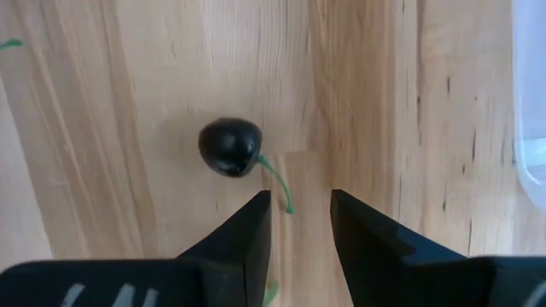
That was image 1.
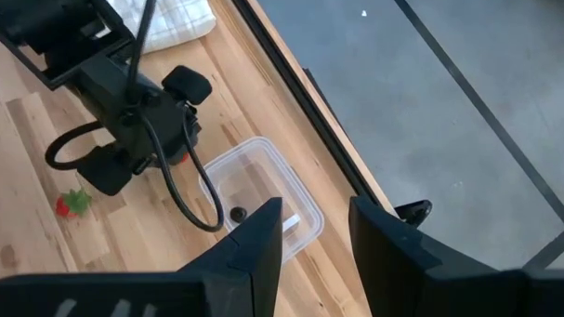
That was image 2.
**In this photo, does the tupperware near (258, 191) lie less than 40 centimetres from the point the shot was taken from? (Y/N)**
N

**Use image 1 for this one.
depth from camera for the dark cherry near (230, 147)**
10.9 centimetres

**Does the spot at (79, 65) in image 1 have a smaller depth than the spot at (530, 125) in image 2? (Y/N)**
Y

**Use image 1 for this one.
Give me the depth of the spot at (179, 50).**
11.5 centimetres

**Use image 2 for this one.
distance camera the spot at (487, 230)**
147.5 centimetres

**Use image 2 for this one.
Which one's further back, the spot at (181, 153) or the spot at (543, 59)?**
the spot at (543, 59)

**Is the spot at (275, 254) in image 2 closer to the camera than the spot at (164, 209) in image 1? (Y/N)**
Y

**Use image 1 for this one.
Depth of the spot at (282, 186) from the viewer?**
12.6 centimetres

